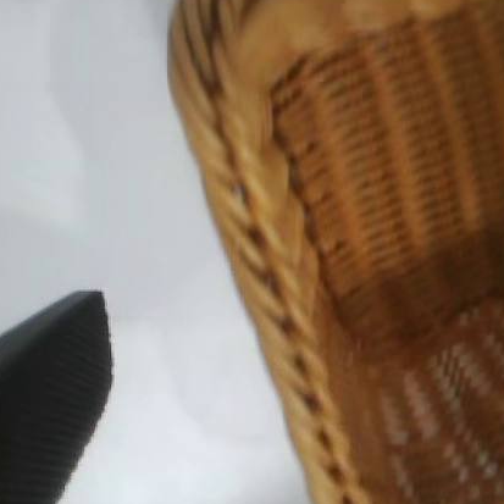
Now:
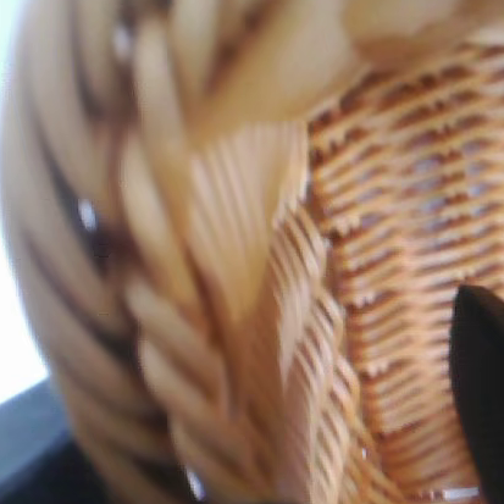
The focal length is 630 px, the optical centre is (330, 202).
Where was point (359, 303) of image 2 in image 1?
[312, 202]
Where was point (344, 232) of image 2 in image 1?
[297, 156]
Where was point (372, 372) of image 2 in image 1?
[325, 252]
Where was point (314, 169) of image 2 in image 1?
[275, 116]
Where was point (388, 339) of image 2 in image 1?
[333, 227]
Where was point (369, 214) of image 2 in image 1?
[311, 143]
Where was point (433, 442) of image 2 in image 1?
[370, 301]
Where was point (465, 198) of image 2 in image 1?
[370, 129]
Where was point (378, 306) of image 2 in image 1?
[324, 203]
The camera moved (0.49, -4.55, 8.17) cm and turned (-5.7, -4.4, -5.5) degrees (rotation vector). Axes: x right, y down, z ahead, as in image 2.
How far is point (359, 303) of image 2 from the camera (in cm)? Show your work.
Same point in image 1: (312, 202)
Lens distortion: small
With the camera's turn undone = (312, 202) rotated by (5.7, 4.4, 5.5) degrees = (364, 140)
Shift in y = 140 - 303 = -163 px
Pixels from centre = 140 - 202 = -62 px
Depth = (focal length * move down - pixels from centre * move ahead) / shift = (630 * (-4.55) - (-62) * 8.17) / (-163) = (-2866.5 - (-506.54)) / (-163) = -2359.96 / (-163) = 14.5 cm
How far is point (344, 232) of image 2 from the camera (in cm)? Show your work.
Same point in image 1: (297, 156)
Lens distortion: small
With the camera's turn undone = (297, 156) rotated by (5.7, 4.4, 5.5) degrees = (353, 92)
Shift in y = 92 - 232 = -140 px
Pixels from centre = 92 - 202 = -110 px
Depth = (focal length * move down - pixels from centre * move ahead) / shift = (630 * (-4.55) - (-110) * 8.17) / (-140) = (-2866.5 - (-898.7)) / (-140) = -1967.8 / (-140) = 14.1 cm
